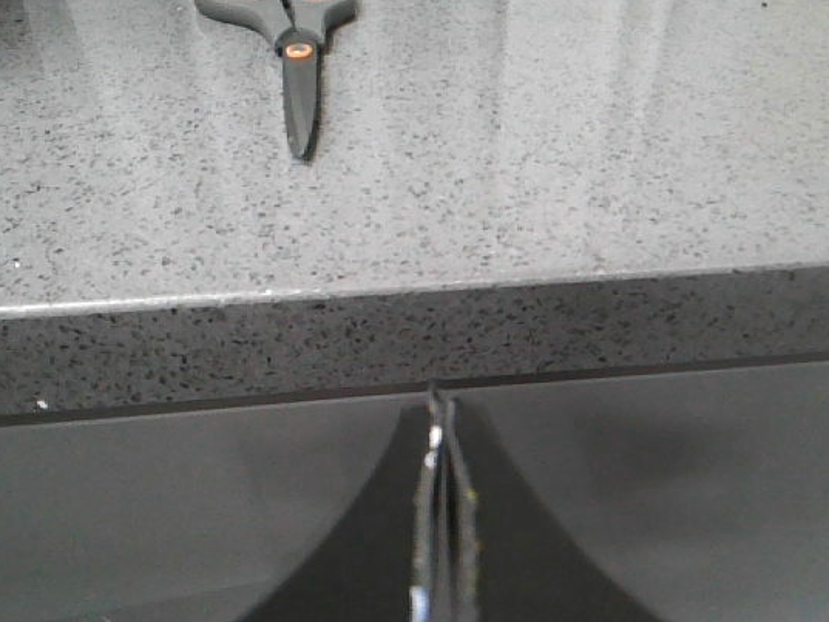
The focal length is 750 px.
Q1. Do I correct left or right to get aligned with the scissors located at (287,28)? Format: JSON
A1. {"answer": "left"}

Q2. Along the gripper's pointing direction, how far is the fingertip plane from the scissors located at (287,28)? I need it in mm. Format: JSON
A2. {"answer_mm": 264}

